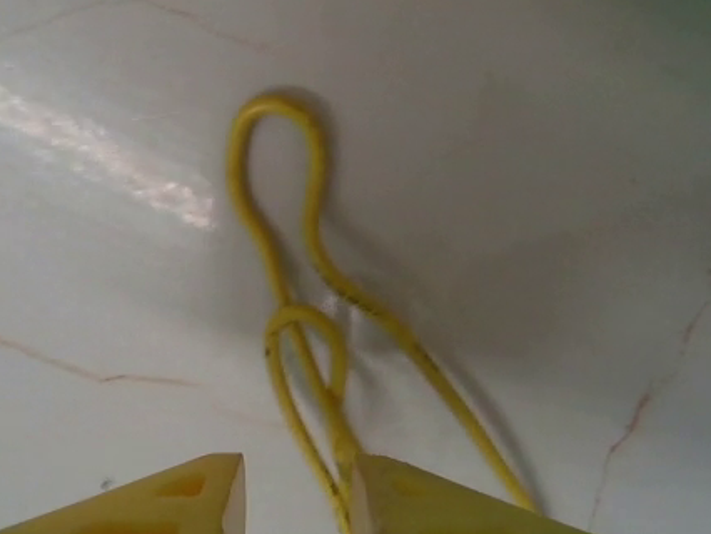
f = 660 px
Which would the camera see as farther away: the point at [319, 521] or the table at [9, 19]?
point at [319, 521]
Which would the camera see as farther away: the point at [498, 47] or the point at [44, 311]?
point at [44, 311]
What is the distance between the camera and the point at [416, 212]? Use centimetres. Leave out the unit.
10
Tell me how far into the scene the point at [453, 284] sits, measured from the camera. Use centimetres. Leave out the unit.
11
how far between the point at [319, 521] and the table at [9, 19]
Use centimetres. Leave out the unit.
10
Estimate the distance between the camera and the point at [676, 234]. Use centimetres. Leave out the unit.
10
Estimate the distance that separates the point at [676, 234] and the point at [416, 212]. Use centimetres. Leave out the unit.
4
